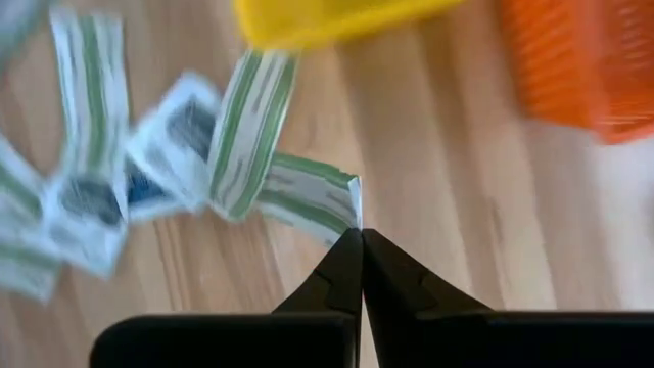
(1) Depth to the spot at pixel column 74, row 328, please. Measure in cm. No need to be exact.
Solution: 18 cm
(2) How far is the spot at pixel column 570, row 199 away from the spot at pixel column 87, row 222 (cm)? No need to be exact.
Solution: 26 cm
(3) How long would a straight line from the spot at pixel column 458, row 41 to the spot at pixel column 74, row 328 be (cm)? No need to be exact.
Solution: 26 cm
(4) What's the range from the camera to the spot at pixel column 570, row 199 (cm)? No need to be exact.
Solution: 18 cm
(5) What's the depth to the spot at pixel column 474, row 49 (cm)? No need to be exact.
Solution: 17 cm
